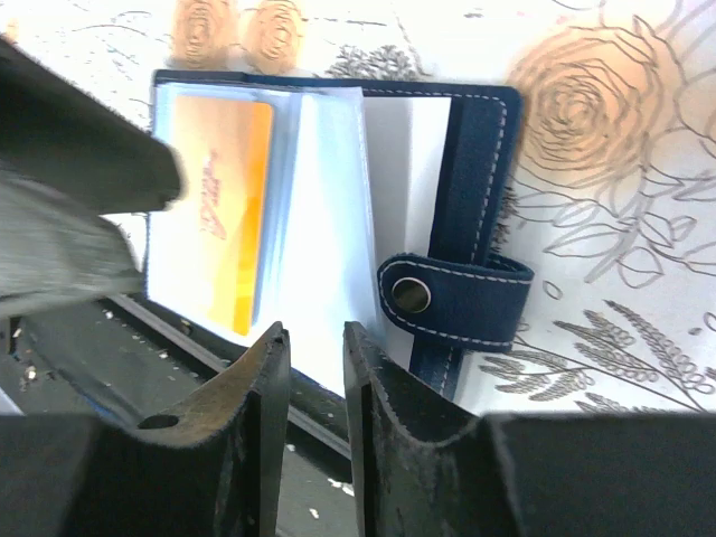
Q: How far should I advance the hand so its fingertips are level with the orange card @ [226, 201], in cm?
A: 5.5 cm
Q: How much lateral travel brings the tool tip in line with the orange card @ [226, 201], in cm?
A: left 3.4 cm
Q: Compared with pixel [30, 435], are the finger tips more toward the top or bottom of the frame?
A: top
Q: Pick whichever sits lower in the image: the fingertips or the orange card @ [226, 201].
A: the fingertips
